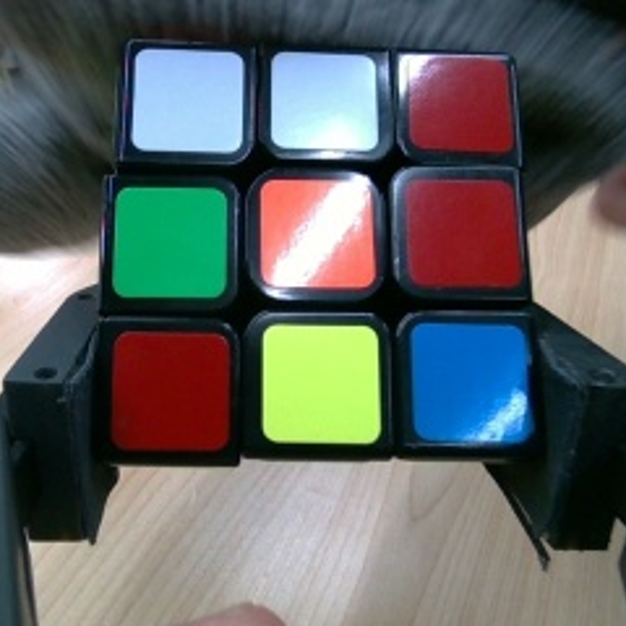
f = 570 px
<question>Can I get the width of the colour-tiled puzzle cube located at (319, 256) (millimetres)? Answer in JSON.</question>
<answer>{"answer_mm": 62}</answer>
<question>Estimate depth: the colour-tiled puzzle cube located at (319, 256). (Unit: millimetres) Answer in JSON.</question>
<answer>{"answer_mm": 82}</answer>
